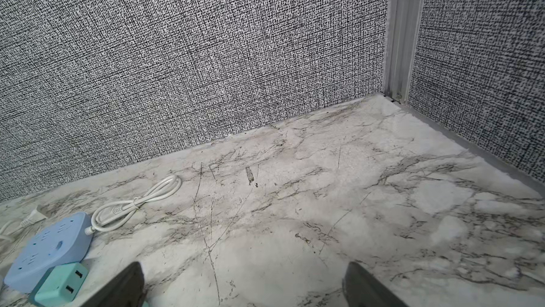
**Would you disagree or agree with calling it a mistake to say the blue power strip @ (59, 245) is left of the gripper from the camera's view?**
disagree

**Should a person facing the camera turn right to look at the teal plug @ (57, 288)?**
yes

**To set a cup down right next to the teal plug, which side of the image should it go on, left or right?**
left

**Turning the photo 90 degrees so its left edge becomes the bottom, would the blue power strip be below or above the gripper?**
below

